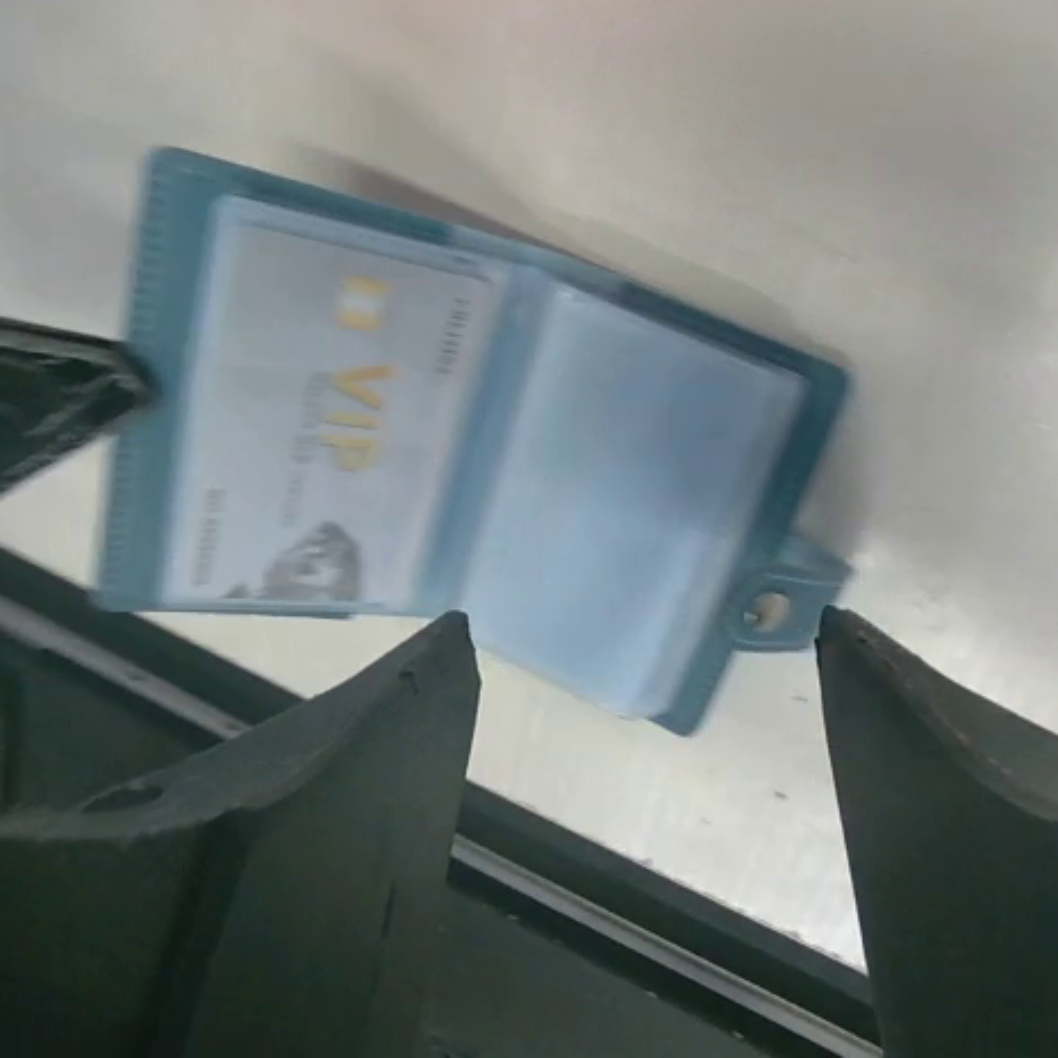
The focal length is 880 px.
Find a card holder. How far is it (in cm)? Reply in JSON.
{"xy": [483, 449], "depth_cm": 21.4}
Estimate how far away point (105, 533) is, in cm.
18.3
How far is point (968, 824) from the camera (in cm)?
7.9
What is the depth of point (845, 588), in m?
0.21
